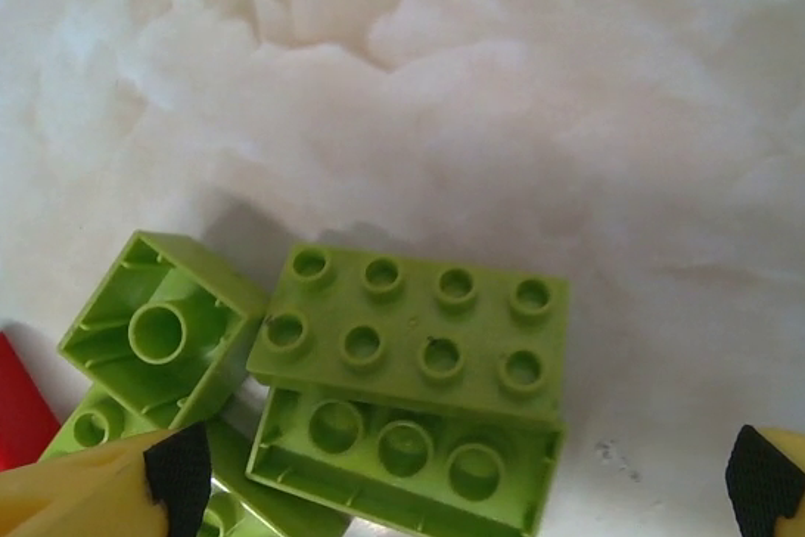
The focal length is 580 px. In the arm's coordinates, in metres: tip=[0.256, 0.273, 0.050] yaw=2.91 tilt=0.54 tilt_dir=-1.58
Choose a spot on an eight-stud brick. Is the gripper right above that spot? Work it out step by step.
Eight-stud brick: at (410, 331)
Spot straight below the gripper: (480, 426)
Offset right in the image ≈ -0.016 m
Offset up in the image ≈ 0.018 m
Image right, in the arm's axes = (cos(yaw), sin(yaw)) = (cos(2.91), sin(2.91)) = (-0.973, 0.230)
Image up, in the arm's axes = (-sin(yaw), cos(yaw)) = (-0.230, -0.973)
Move = offset right × image right + offset up × image up = -0.016 × (-0.973, 0.230) + 0.018 × (-0.230, -0.973) = (0.011, -0.021) m
Goal = tip + move = (0.256, 0.273) + (0.011, -0.021) = (0.267, 0.252) m
Length of the move = √(0.011² + (-0.021)²) = 0.024 m
Lined up (within 0.02 m)? 0.024 ≥ 0.02, so no
